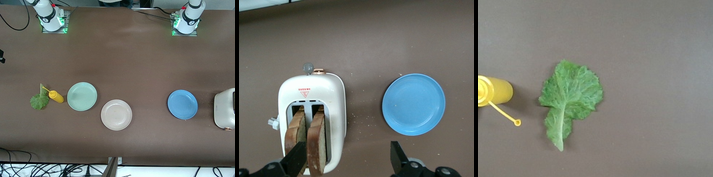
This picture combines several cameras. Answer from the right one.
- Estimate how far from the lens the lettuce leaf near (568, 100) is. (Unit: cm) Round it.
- About 55 centimetres.
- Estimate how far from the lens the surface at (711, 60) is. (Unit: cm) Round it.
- About 59 centimetres.
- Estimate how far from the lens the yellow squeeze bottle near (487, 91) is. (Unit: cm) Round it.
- About 41 centimetres.
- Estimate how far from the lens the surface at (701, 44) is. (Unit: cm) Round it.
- About 59 centimetres.
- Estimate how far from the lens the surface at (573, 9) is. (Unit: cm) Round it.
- About 57 centimetres.
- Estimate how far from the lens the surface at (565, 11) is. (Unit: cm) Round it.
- About 57 centimetres.
